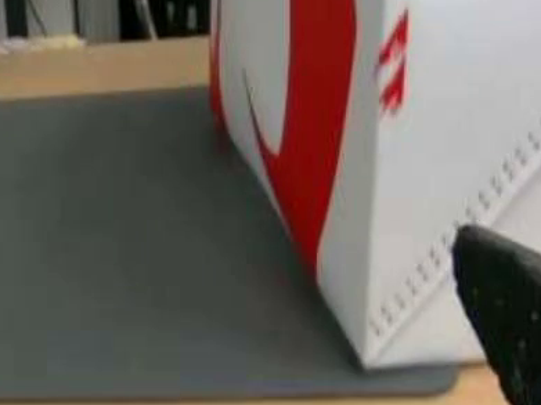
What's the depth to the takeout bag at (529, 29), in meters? Maybe 0.209 meters.
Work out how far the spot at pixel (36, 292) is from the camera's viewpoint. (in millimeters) Close to 274 millimeters.
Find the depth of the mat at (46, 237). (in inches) The camera is 12.6 inches from the mat at (46, 237).
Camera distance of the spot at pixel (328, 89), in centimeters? Somewhere near 23.8 centimeters.
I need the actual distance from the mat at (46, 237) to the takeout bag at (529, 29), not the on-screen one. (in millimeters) 220 millimeters or so.
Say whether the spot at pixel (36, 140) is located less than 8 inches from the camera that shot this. No.
